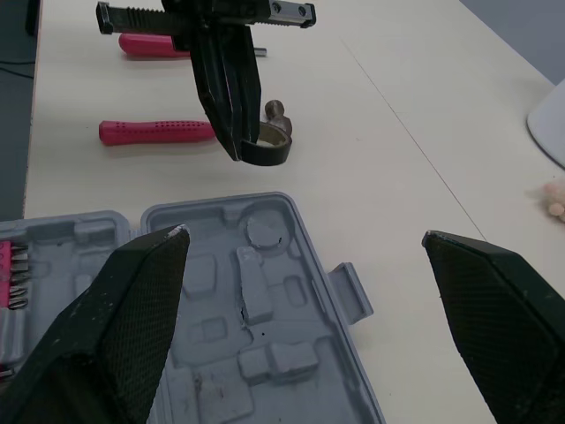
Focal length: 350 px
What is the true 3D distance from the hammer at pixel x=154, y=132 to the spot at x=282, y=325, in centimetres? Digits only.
20.0
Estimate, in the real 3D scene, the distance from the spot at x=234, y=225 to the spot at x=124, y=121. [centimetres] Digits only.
15.6
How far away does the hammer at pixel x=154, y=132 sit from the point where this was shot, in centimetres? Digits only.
30.4
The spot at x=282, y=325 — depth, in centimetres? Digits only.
22.9
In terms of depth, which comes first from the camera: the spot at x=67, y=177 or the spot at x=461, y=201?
spot at x=67, y=177
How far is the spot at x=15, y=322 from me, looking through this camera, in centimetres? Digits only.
19.3
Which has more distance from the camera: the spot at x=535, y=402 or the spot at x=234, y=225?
spot at x=234, y=225
